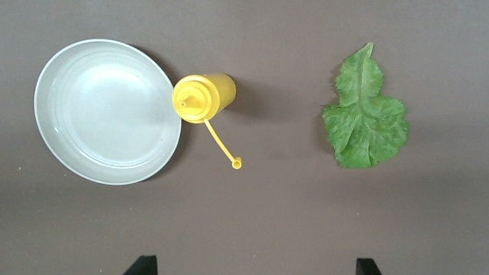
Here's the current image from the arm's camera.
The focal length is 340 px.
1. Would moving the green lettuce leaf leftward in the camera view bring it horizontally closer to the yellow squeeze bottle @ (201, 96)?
Yes
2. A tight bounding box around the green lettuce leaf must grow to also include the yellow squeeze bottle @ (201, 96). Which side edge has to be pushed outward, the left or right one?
Left
